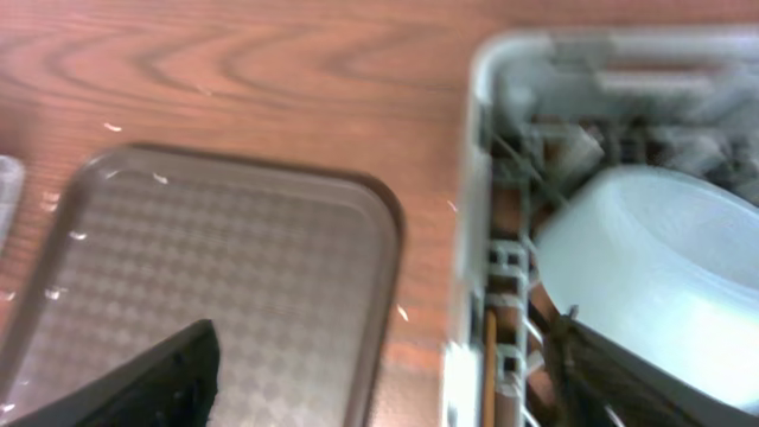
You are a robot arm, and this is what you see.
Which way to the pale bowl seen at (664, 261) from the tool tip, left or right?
Right.
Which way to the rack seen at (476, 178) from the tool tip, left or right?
Right.
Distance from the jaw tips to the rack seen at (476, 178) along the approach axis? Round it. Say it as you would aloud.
Eleven centimetres.
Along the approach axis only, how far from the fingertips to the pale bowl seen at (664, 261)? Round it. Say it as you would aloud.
Six centimetres.
